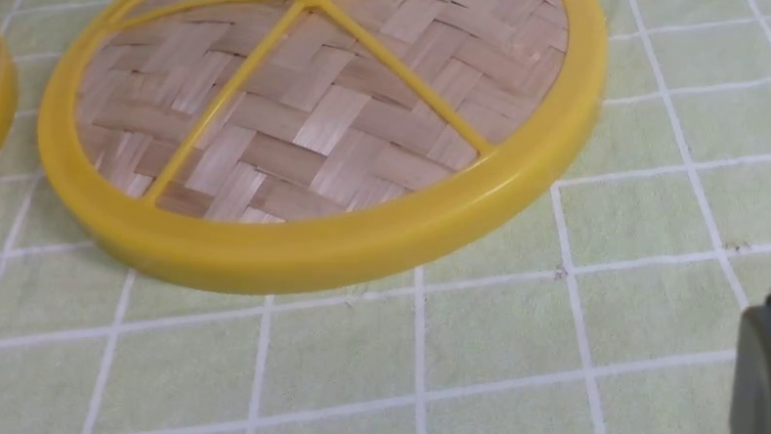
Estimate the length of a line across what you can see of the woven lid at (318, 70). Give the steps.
Actual size ≈ 19.1 cm
Endpoints: (76, 123), (566, 16)
Size in pixels = sqrt((566 - 76)^2 + (123 - 16)^2) = 502 px
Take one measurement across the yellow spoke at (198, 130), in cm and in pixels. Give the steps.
Actual size ≈ 9.4 cm
Endpoints: (143, 202), (298, 3)
Size in pixels = sqrt((298 - 143)^2 + (202 - 3)^2) = 252 px
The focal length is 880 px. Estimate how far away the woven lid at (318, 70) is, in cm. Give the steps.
Distance = focal length * actual size / size in pixels = 880 * 19.1 / 502 = 33.5 cm
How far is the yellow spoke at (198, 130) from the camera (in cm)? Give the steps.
Distance = focal length * actual size / size in pixels = 880 * 9.4 / 252 = 32.8 cm
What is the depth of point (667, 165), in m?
0.32
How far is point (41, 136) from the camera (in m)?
0.34
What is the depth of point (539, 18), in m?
0.35
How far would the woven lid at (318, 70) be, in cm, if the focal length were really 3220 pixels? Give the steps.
Distance = focal length * actual size / size in pixels = 3220 * 19.1 / 502 = 122.5 cm
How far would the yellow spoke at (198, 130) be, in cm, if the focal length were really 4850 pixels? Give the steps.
Distance = focal length * actual size / size in pixels = 4850 * 9.4 / 252 = 180.9 cm
